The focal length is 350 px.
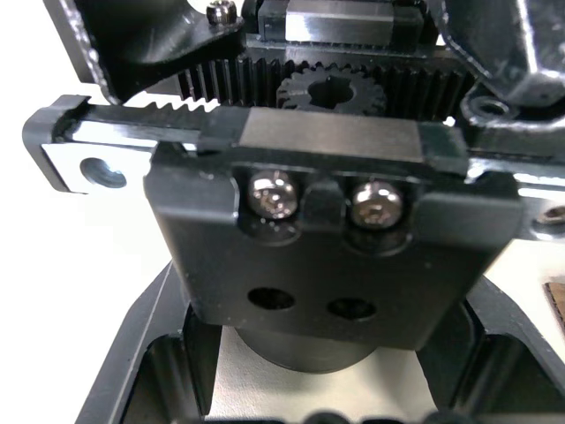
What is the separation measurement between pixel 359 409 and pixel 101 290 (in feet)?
0.24

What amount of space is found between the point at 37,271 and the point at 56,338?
24 mm

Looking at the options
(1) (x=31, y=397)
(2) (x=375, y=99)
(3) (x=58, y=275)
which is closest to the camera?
(2) (x=375, y=99)

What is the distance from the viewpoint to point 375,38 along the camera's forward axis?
5.7cm

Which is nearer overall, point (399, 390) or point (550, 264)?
point (399, 390)

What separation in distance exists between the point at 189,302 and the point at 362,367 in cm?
4.8

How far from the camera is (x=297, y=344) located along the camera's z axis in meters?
0.07

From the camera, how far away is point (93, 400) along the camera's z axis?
0.05 metres

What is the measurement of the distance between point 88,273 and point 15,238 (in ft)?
0.10

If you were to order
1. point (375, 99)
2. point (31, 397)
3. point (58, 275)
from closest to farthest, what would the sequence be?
point (375, 99), point (31, 397), point (58, 275)

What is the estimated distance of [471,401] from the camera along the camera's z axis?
0.203ft

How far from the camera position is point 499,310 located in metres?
0.06

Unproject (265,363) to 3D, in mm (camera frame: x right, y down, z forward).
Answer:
(-4, 37, 86)

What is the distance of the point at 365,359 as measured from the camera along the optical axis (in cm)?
8.7

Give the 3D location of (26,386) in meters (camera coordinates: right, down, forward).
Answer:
(-0.060, 0.041, 0.082)

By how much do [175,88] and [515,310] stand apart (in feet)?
0.24

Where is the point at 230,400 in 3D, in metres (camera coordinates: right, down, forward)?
(-0.012, 0.044, 0.081)

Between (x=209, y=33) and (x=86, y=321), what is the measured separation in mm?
79

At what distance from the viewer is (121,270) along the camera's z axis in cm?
10.1

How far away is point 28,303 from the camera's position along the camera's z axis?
9.5 centimetres

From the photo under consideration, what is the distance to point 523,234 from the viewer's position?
0.05 metres

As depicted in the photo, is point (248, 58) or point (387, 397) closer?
point (248, 58)

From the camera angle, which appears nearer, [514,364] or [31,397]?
[514,364]
